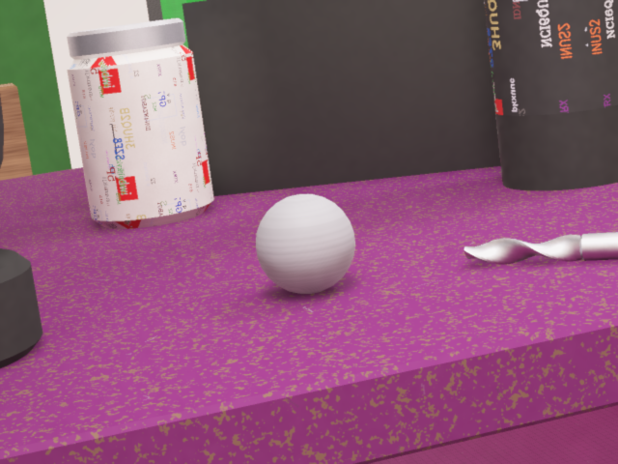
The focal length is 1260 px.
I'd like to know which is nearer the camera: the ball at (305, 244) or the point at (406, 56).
the ball at (305, 244)
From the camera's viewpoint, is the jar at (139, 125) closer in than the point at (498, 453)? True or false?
true
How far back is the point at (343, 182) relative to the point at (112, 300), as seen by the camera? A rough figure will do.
23 cm
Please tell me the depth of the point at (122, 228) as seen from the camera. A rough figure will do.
71 cm
